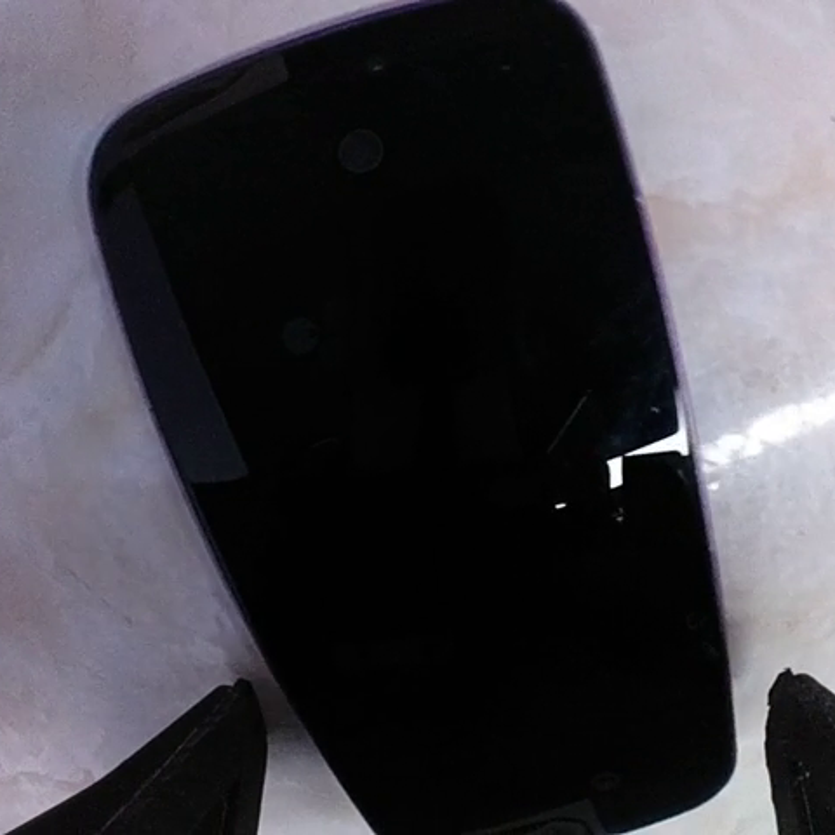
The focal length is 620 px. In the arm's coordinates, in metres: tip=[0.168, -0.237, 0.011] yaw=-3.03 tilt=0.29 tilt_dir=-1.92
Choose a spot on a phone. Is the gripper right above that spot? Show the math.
Phone: at (373, 230)
Where the gripper would land: (509, 712)
Offset right in the picture ~ -0.016 m
Offset up in the picture ~ 0.078 m
Picture right, in the arm's axes = (cos(yaw), sin(yaw)) = (cos(-3.03), sin(-3.03)) = (-0.994, -0.111)
Picture up, in the arm's axes = (-sin(yaw), cos(yaw)) = (0.111, -0.994)
Move = offset right * picture right + offset up * picture up = -0.016 * (-0.994, -0.111) + 0.078 * (0.111, -0.994) = (0.025, -0.076) m
Target = tip + move = (0.168, -0.237) + (0.025, -0.076) = (0.193, -0.313) m
Length of the move = sqrt(0.025**2 + (-0.076)**2) = 0.080 m
Lined up (within 0.02 m)? 0.080 >= 0.02, so no
